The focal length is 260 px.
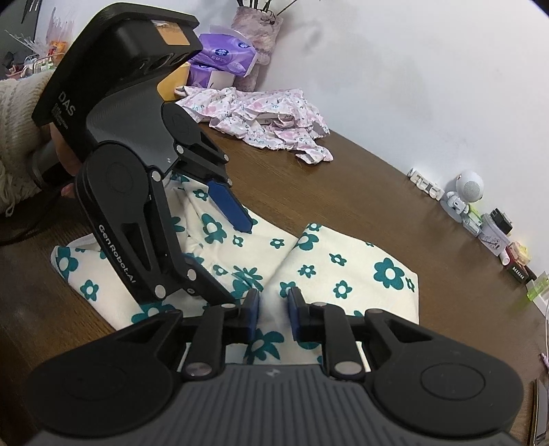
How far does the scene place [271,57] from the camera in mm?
611

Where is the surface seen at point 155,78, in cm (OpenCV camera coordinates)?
(-7.8, -10.1, 13.3)

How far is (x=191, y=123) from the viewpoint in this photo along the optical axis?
0.642 feet

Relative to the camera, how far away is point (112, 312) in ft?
0.455

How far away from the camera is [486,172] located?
51.0cm

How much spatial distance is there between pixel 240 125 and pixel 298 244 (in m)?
0.283

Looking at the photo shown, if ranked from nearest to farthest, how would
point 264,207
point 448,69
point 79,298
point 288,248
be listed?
point 79,298
point 288,248
point 264,207
point 448,69

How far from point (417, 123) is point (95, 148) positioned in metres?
0.685

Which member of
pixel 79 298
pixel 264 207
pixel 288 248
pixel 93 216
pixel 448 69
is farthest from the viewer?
pixel 448 69

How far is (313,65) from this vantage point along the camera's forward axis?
582 millimetres

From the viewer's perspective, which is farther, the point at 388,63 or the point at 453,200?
the point at 453,200

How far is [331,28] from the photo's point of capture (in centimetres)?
50.3

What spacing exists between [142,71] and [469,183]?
2.242ft

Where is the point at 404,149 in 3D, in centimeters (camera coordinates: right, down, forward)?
(34.7, -22.1, 59.9)

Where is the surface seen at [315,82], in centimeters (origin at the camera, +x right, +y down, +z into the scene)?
(11.2, -40.7, 60.6)

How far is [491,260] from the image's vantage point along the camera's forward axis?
484 mm

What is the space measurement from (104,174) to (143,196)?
0.090 feet

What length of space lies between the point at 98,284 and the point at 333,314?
150 mm

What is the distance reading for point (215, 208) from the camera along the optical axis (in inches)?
9.26

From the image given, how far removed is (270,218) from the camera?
28.4 cm

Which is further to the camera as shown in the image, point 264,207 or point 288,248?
point 264,207

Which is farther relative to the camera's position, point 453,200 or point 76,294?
point 453,200

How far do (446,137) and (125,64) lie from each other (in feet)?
2.310
